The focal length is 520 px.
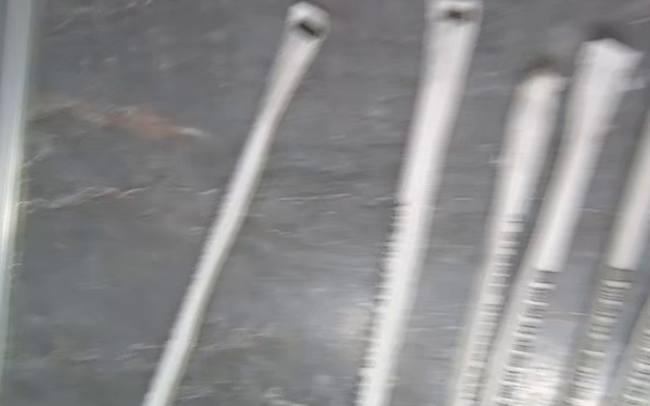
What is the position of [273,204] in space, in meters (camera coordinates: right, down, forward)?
(-0.018, 0.001, 0.224)

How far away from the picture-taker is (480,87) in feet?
0.615

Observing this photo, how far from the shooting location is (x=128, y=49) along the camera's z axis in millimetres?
224

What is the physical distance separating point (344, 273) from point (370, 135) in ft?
0.185

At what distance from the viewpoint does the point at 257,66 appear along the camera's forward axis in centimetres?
21.1

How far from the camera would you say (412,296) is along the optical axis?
21.8 centimetres

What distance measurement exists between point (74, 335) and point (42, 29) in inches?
4.90

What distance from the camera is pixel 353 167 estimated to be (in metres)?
0.210

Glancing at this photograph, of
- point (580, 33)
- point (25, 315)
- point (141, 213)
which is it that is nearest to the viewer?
point (580, 33)

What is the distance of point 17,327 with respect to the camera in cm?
27.6

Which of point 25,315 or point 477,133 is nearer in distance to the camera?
point 477,133

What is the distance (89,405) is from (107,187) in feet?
0.347

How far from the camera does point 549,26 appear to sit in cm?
17.5

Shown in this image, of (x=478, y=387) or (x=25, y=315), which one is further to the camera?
(x=25, y=315)

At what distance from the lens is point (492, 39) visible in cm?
18.2

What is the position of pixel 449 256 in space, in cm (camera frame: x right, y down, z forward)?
(5.2, 2.0, 20.9)

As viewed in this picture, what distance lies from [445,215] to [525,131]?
4.5 cm

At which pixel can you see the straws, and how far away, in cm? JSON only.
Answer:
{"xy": [556, 239], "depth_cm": 19.2}
